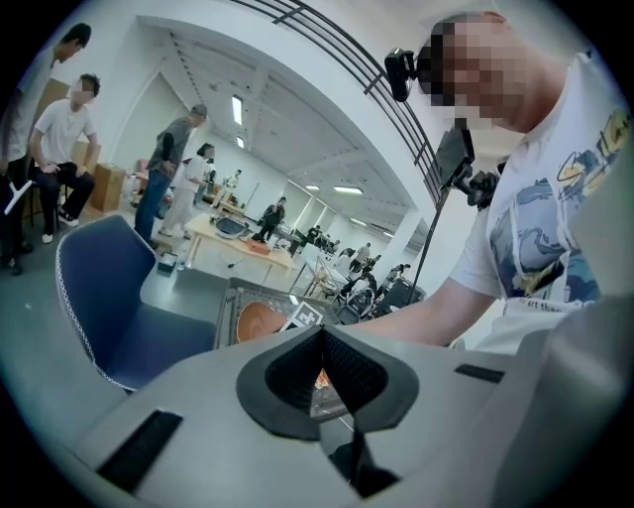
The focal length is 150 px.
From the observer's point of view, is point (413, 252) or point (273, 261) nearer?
point (273, 261)

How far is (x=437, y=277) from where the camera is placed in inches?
107.15

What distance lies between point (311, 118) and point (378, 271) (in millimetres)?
3146

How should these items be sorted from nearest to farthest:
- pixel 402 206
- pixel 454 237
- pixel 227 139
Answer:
pixel 454 237, pixel 402 206, pixel 227 139

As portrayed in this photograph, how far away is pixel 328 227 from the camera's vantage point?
18.135ft

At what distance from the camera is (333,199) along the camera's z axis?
499.8cm

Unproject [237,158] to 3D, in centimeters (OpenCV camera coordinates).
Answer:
(-304.0, -348.0, 461.1)

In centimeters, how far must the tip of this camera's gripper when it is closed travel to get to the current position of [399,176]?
270.9

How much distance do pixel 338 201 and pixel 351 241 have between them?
4.814 feet

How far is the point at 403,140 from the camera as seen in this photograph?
2033 millimetres

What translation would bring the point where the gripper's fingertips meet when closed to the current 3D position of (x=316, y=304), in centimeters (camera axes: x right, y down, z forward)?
(-2.5, 27.3, 79.6)

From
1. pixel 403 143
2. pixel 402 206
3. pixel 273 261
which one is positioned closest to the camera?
pixel 273 261

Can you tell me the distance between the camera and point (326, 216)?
528.6 centimetres

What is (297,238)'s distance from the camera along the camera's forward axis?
443.1 cm

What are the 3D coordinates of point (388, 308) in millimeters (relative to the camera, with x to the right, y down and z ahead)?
(1352, 1091, 2661)

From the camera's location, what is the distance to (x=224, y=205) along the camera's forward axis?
15.796 ft

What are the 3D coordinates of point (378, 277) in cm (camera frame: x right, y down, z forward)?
(121.7, 51.7, 291.5)

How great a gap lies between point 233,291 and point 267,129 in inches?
168.03

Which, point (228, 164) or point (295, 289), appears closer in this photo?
point (295, 289)

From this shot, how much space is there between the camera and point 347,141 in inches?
90.50

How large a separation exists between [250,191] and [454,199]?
6.447 meters

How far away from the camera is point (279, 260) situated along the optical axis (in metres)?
1.920

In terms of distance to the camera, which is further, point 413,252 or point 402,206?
point 413,252

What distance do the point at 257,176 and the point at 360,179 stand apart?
3828 millimetres

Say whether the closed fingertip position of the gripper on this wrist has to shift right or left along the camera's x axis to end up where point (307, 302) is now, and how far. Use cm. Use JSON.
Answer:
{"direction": "left", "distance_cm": 7.9}

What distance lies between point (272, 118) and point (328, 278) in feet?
11.443

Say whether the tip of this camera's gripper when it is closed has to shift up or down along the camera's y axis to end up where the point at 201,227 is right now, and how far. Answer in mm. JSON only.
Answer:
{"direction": "up", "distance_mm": 327}
